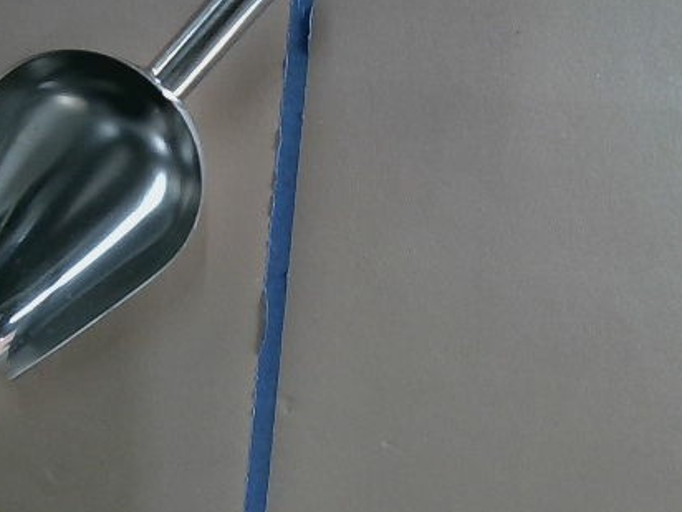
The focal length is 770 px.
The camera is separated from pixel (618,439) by 36.7 cm.
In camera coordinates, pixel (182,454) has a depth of 34.6 cm.
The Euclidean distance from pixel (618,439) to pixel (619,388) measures 2.4 cm.
